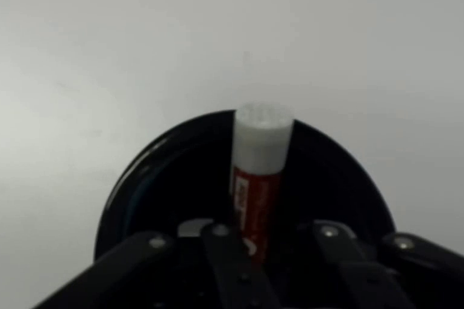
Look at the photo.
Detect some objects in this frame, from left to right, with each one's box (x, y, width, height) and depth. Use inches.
- black bowl: [95, 111, 300, 148]; 6.3 in
- red white glue stick: [230, 103, 64, 161]; 5.4 in

